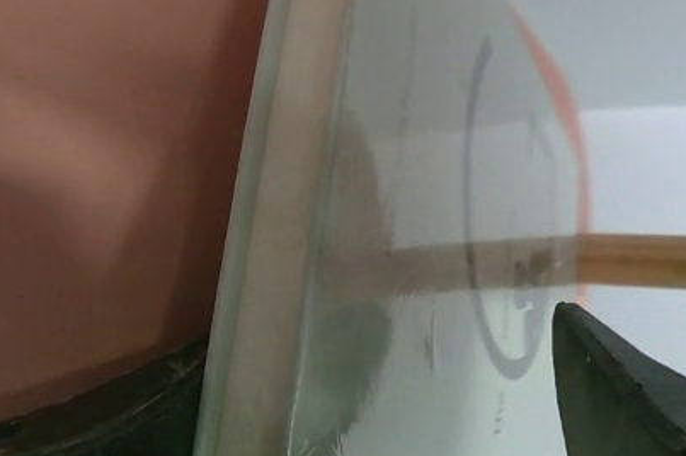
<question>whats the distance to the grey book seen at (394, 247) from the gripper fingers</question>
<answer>Estimated at 2.3 cm.</answer>
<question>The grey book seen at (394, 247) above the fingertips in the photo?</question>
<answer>Yes.</answer>
